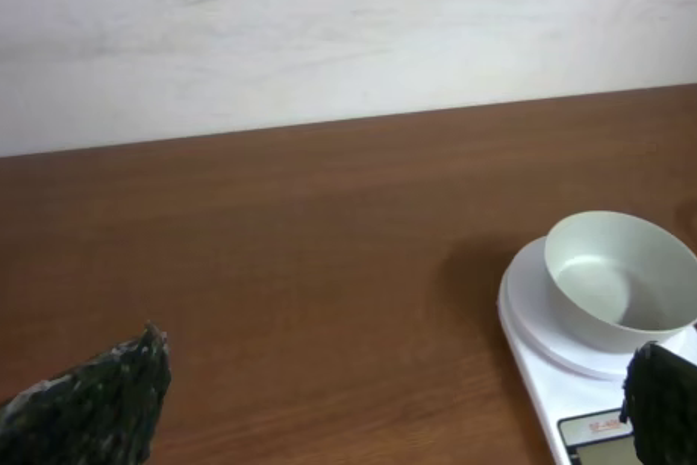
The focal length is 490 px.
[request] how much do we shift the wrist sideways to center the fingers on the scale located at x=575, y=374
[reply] 12.7 cm right
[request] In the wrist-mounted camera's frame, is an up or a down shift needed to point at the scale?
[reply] down
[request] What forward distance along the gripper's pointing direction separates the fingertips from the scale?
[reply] roughly 19.9 cm
